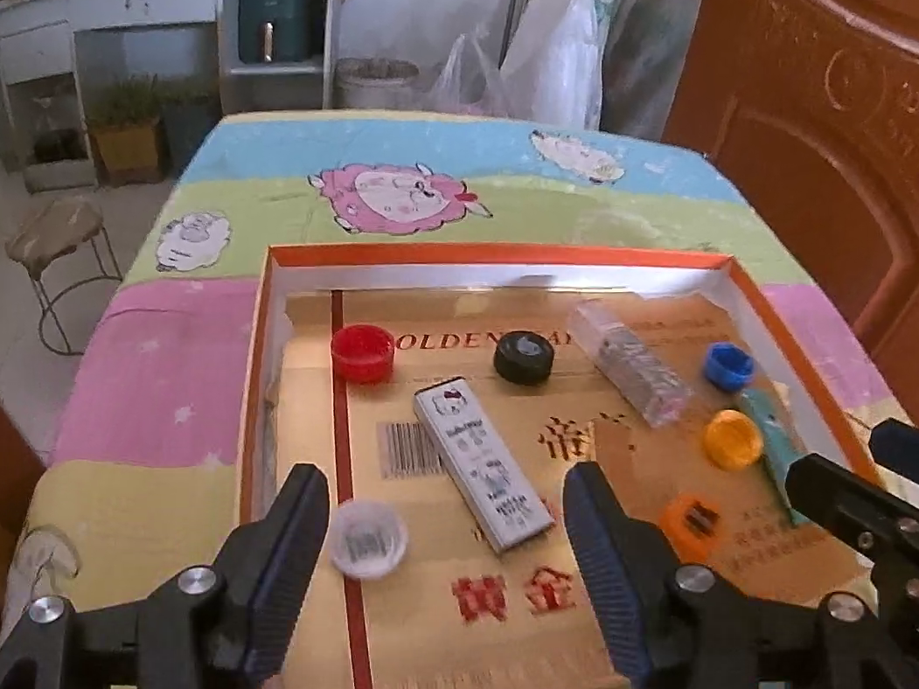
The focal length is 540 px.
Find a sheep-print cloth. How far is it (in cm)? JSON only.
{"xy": [136, 496], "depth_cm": 19.1}
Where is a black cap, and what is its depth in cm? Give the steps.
Location: (525, 353)
Edge pixels: (495, 351), (552, 363)
Span in pixels = sqrt((552 - 495)^2 + (363 - 351)^2) = 58 px
Real span ≈ 2.8 cm
Depth = focal length * real span / span in pixels = 540 * 2.8 / 58 = 26.1 cm
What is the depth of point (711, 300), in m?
0.332
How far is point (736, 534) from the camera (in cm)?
21.3
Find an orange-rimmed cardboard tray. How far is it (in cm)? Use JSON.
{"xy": [466, 629], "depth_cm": 17.7}
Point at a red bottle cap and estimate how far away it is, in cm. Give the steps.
Location: (365, 350)
Edge pixels: (330, 353), (393, 353)
Span in pixels = 393 - 330 = 63 px
Real span ≈ 2.9 cm
Depth = focal length * real span / span in pixels = 540 * 2.9 / 63 = 24.9 cm
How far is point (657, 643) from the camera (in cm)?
6.6
